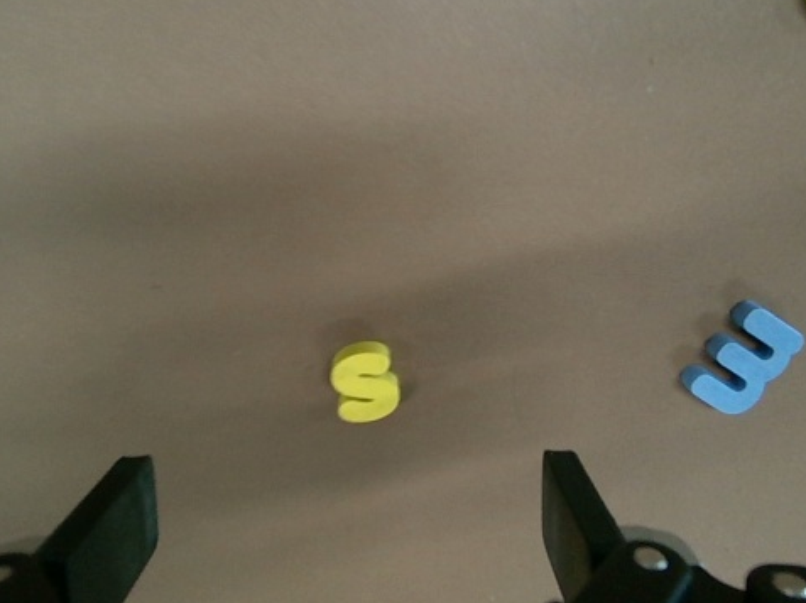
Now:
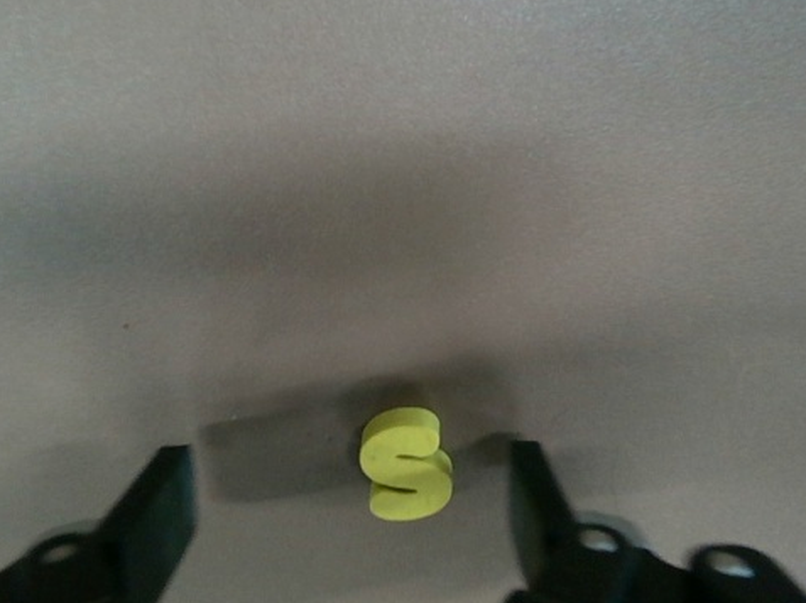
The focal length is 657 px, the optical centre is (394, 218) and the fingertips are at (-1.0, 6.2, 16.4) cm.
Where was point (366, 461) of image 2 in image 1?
[336, 380]
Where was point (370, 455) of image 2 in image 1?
[339, 375]
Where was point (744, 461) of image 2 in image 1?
[605, 373]
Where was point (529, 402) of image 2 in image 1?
[454, 332]
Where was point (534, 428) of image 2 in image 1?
[458, 351]
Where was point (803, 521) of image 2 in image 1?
[645, 414]
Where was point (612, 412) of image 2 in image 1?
[513, 340]
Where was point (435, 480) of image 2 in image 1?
[387, 391]
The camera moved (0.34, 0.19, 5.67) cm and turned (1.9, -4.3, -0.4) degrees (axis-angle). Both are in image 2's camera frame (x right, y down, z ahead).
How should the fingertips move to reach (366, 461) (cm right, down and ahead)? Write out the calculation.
In image 1: (336, 380)
Lens distortion: small
Corrected for the turn = (336, 380) rotated by (-1.9, 4.3, 0.4) degrees = (384, 402)
Shift in y = 402 - 461 = -59 px
Pixels from centre = 402 - 218 = 184 px
Depth = (focal length × move down - pixels from centre × move ahead) / shift = (657 × 0.19 - 184 × 5.67) / (-59) = (124.83 - 1043.28) / (-59) = -918.45 / (-59) = 15.6 cm
Right of the camera = (x - centre x) × depth / focal length = (366 - 394) × 15.6 / 657 = -0.7 cm
Down from the camera = (y - centre y) × depth / focal length = (461 - 218) × 15.6 / 657 = 5.8 cm
Offset = (right, down, depth) - fingertips = (-0.7, 5.8, 15.6) - (-1.0, 6.2, 16.4) = (0.3, -0.4, -0.8) cm
Between the fingers? yes
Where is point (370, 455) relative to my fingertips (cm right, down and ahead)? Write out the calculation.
In image 1: (339, 375)
Lens distortion: small
Corrected for the turn = (339, 375) rotated by (-1.9, 4.3, 0.4) degrees = (387, 397)
Shift in y = 397 - 455 = -58 px
Pixels from centre = 397 - 218 = 179 px
Depth = (focal length × move down - pixels from centre × move ahead) / shift = (657 × 0.19 - 179 × 5.67) / (-58) = (124.83 - 1014.93) / (-58) = -890.1 / (-58) = 15.3 cm
Right of the camera = (x - centre x) × depth / focal length = (370 - 394) × 15.3 / 657 = -0.6 cm
Down from the camera = (y - centre y) × depth / focal length = (455 - 218) × 15.3 / 657 = 5.5 cm
Offset = (right, down, depth) - fingertips = (-0.6, 5.5, 15.3) - (-1.0, 6.2, 16.4) = (0.4, -0.7, -1.1) cm
Between the fingers? yes
